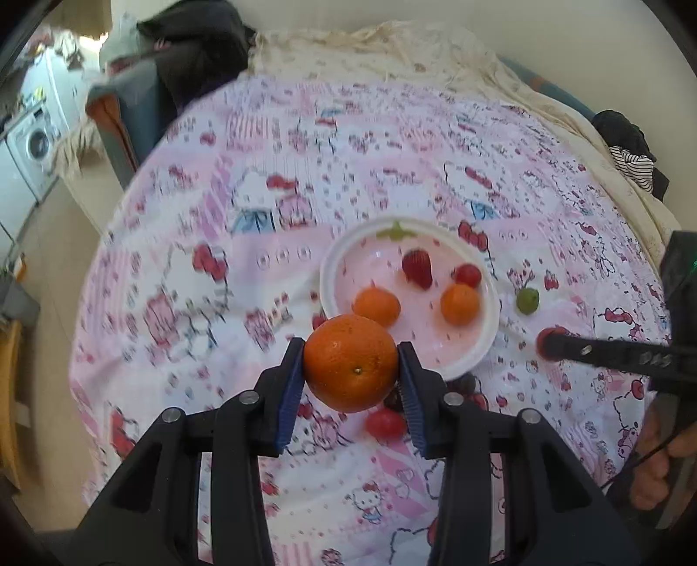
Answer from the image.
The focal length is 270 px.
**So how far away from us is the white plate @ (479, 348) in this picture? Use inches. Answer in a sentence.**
In camera coordinates, the white plate @ (479, 348) has a depth of 9.5 in.

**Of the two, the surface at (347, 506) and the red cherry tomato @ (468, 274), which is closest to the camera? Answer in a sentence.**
Of the surface at (347, 506) and the red cherry tomato @ (468, 274), the shallower in depth is the surface at (347, 506).

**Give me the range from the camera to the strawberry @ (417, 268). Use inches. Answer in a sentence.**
The camera sees the strawberry @ (417, 268) at a depth of 11.3 in.

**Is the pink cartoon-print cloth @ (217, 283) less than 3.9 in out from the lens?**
No

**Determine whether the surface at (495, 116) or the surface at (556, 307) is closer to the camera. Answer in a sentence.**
In the depth comparison of the surface at (495, 116) and the surface at (556, 307), the closer one is the surface at (556, 307).

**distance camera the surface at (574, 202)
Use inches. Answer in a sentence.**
The surface at (574, 202) appears at a camera distance of 16.8 in.

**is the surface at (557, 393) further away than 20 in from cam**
No

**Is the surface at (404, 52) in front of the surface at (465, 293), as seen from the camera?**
No

